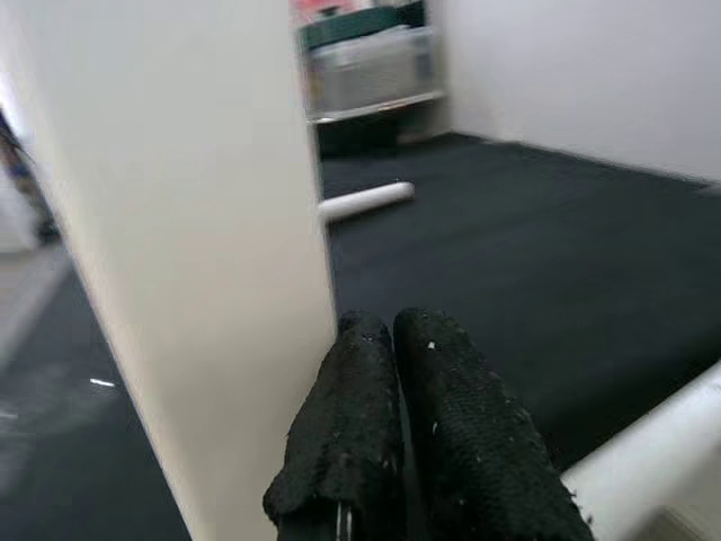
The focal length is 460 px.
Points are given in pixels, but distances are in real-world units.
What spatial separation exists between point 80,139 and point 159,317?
28mm

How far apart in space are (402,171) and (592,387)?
61.1 centimetres

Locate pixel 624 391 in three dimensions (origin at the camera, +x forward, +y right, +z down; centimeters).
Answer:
(29.3, 16.6, 7.6)

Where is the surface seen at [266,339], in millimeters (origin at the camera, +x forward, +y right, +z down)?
(80, -17, 12)

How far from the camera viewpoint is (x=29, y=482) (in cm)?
30.8

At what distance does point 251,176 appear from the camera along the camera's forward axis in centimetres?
7.3

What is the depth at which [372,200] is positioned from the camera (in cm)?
68.9

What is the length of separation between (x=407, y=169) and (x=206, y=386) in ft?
2.647

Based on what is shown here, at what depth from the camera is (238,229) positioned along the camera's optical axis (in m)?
0.074

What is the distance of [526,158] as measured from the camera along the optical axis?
0.834 meters

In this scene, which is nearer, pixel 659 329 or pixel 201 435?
pixel 201 435

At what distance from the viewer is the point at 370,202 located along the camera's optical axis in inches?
27.05

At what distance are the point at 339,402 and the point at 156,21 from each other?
0.058m

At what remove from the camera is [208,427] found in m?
0.081

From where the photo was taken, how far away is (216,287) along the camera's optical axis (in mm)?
75

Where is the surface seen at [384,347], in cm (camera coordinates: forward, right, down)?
(7.7, 0.4, 1.3)

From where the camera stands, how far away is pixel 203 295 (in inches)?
2.92

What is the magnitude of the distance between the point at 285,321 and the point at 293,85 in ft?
0.129

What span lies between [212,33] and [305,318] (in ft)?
0.155

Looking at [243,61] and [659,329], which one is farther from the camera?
[659,329]
